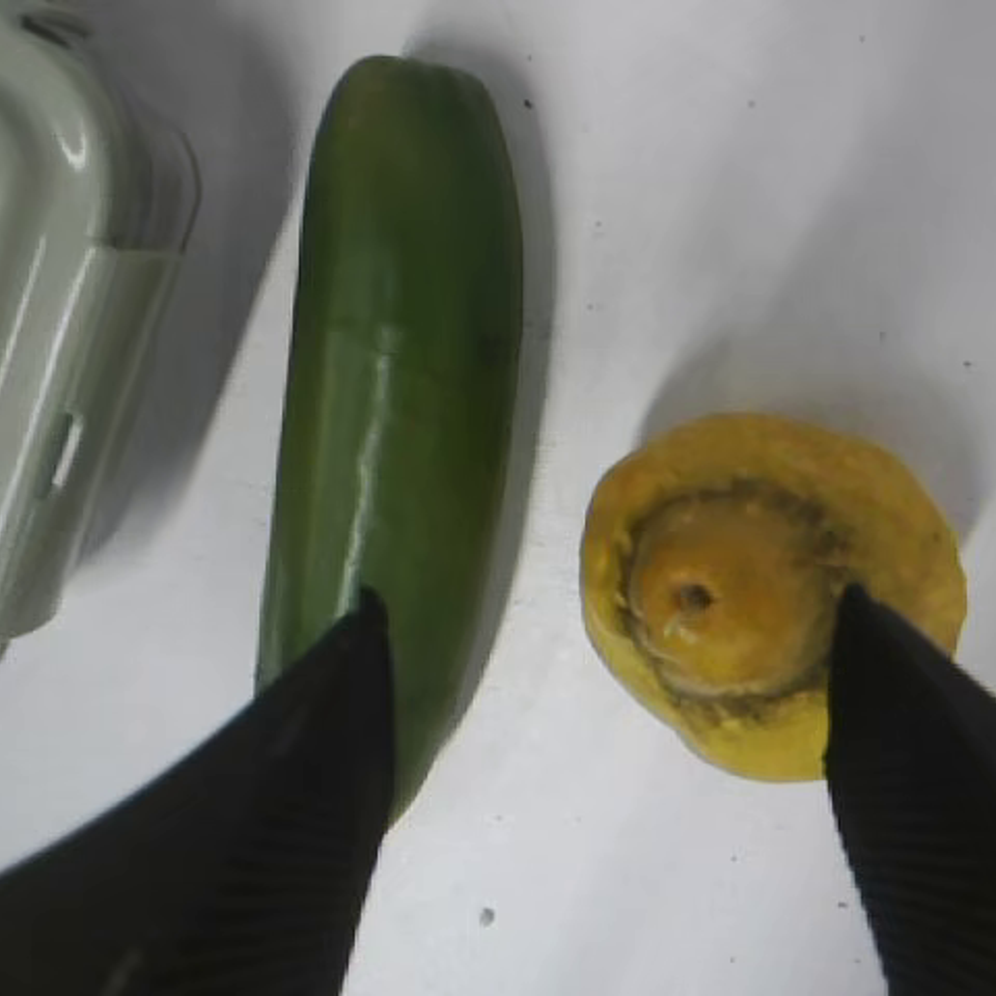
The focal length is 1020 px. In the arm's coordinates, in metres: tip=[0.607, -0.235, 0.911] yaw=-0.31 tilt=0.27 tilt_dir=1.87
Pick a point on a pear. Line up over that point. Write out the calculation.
Pear: pixel (770, 588)
Spot straight below the gripper: (632, 604)
Error right in the picture ≈ 0.019 m
Error up in the picture ≈ 0.003 m
Picture right, in the arm's axes = (cos(yaw), sin(yaw)) = (cos(-0.31), sin(-0.31)) = (0.952, -0.305)
Picture up, in the arm's axes = (-sin(yaw), cos(yaw)) = (0.305, 0.952)
Move = error right × picture right + error up × picture up = 0.019 × (0.952, -0.305) + 0.003 × (0.305, 0.952) = (0.019, -0.003) m
Goal = tip + move = (0.607, -0.235) + (0.019, -0.003) = (0.626, -0.238) m
Distance to move = √(0.019² + (-0.003)²) = 0.019 m
Lined up already (within 0.02 m)? 0.019 < 0.02, so yes
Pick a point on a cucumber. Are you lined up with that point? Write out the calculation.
Cucumber: pixel (397, 374)
Spot straight below the gripper: (632, 604)
Error right in the picture ≈ -0.051 m
Error up in the picture ≈ 0.027 m
Picture right, in the arm's axes = (cos(yaw), sin(yaw)) = (cos(-0.31), sin(-0.31)) = (0.952, -0.305)
Picture up, in the arm's axes = (-sin(yaw), cos(yaw)) = (0.305, 0.952)
Move = error right × picture right + error up × picture up = -0.051 × (0.952, -0.305) + 0.027 × (0.305, 0.952) = (-0.040, 0.041) m
Goal = tip + move = (0.607, -0.235) + (-0.040, 0.041) = (0.567, -0.194) m
Distance to move = √((-0.040)² + 0.041²) = 0.057 m
Lined up (within 0.02 m)? 0.057 ≥ 0.02, so no
